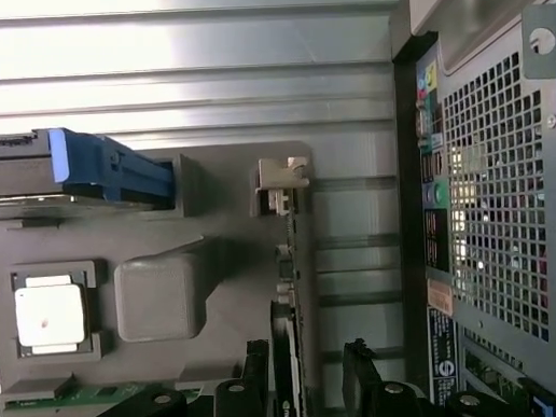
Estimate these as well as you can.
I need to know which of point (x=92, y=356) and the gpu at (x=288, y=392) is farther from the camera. point (x=92, y=356)
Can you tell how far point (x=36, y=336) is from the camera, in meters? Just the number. 0.267
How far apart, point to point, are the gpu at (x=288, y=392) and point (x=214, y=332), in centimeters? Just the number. 9.0
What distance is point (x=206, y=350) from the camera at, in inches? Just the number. 11.2
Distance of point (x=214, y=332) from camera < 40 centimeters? Yes
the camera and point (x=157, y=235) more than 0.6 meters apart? No
